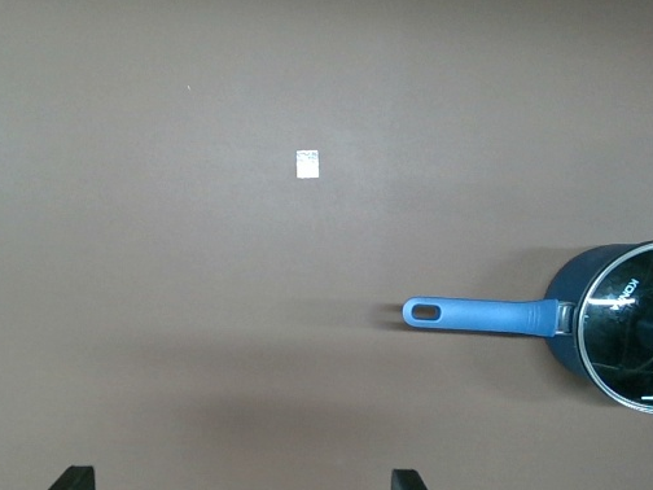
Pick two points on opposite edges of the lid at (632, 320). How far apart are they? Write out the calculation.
Real span: about 15.9 cm
Endpoints: (632, 249), (632, 407)
Span in pixels = 407 - 249 = 158 px
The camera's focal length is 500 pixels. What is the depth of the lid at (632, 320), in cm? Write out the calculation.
Depth = focal length * real span / span in pixels = 500 * 15.9 / 158 = 50.3 cm
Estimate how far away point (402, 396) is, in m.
0.588
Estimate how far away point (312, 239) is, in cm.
57.5
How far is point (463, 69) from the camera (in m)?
0.549
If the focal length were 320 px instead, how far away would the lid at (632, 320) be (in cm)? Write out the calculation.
Depth = focal length * real span / span in pixels = 320 * 15.9 / 158 = 32.2 cm
